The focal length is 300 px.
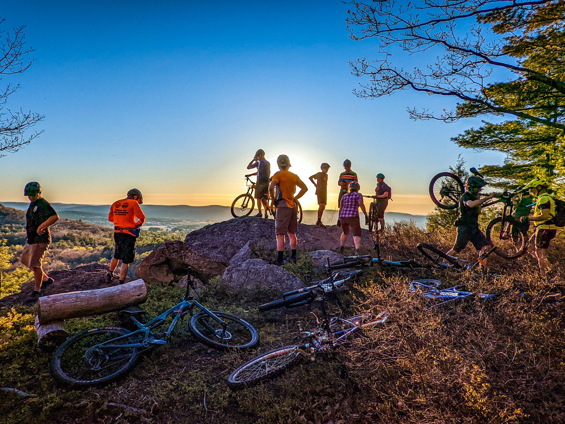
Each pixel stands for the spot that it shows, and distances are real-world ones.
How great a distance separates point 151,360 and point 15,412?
1718mm

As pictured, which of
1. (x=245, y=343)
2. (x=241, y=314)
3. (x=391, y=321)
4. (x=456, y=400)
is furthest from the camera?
(x=241, y=314)

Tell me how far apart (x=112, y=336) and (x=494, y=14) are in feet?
47.1

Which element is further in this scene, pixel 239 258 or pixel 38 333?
pixel 239 258

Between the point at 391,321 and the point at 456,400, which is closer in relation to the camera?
the point at 456,400

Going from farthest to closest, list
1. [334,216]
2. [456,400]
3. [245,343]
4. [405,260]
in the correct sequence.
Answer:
[334,216] → [405,260] → [245,343] → [456,400]

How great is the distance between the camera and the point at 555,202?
7.29 m

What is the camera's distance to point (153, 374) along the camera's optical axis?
4403 millimetres

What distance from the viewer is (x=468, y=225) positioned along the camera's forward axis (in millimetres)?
7222

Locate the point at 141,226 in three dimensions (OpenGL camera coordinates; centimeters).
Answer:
(-395, -40, -812)

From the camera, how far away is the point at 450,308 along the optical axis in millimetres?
5197

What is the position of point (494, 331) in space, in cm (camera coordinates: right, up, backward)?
(293, -166, -446)

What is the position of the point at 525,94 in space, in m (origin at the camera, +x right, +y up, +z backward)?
(9.62, 4.69, -12.87)

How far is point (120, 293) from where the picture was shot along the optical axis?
568cm

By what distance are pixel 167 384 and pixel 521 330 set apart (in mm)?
4953

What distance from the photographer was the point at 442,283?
22.1ft

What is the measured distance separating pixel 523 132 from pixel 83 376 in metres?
20.4

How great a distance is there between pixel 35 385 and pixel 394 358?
16.3 feet

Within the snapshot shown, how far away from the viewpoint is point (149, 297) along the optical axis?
315 inches

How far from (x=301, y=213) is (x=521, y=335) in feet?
32.3

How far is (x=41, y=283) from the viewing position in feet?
24.7

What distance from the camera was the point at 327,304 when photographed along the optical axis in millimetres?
7095

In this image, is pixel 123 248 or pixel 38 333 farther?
pixel 123 248
